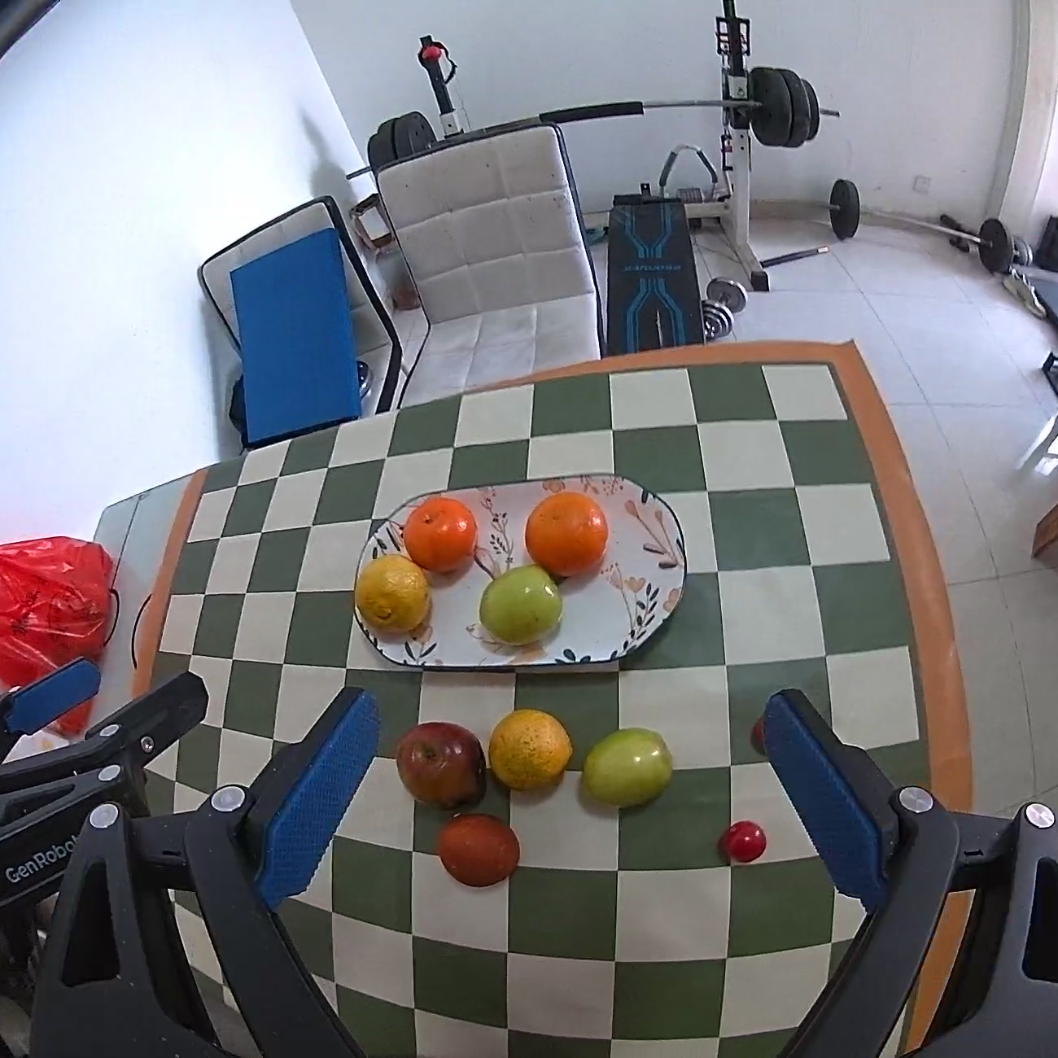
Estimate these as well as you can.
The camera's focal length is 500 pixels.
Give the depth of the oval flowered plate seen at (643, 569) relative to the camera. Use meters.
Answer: 0.386 meters.
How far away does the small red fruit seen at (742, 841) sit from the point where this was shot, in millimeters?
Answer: 277 millimeters.
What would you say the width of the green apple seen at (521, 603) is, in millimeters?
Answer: 60 millimeters.
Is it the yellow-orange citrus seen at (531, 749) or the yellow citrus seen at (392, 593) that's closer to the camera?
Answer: The yellow-orange citrus.
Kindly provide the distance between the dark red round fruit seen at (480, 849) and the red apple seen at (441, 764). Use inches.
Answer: 2.5 inches.
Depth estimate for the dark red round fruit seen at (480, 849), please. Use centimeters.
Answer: 27.9 centimeters.
